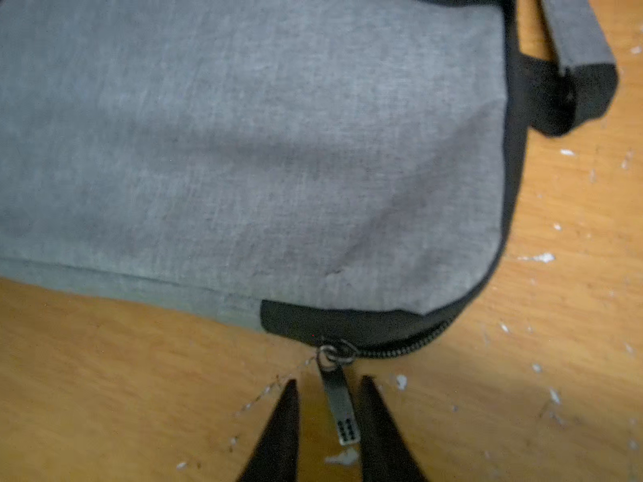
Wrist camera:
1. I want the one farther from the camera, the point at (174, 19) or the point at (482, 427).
The point at (174, 19).
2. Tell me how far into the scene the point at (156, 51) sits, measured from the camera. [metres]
0.112 metres.
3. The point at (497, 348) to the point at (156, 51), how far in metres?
0.173 metres.
